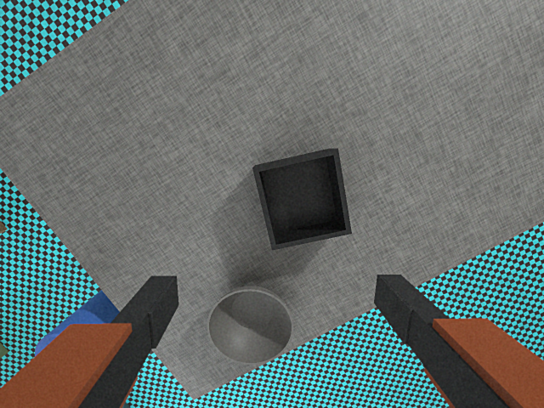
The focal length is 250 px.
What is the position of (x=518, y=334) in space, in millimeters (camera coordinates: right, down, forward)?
(1305, 692, 1306)

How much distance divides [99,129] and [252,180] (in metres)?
0.217

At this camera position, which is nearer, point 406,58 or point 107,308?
point 406,58

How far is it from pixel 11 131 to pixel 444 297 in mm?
1650

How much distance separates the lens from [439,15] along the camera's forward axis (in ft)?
0.998

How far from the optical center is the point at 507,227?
0.363 m

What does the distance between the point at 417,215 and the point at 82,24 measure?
4.529 ft

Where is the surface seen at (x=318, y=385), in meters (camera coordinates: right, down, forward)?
(0.259, 1.013, 1.375)

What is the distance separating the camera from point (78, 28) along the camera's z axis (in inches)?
39.25

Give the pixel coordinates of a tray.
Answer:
[303, 198]

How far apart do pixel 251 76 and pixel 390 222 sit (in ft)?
0.920

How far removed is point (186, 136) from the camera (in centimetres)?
33.4

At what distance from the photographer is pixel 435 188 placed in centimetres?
35.0

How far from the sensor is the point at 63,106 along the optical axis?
32.6 centimetres

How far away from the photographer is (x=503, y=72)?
318 millimetres

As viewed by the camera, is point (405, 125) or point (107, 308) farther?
point (107, 308)

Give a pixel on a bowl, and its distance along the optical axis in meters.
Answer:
(250, 325), 0.393 meters

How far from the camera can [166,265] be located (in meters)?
0.375

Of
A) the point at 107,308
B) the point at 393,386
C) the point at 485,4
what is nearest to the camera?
the point at 485,4
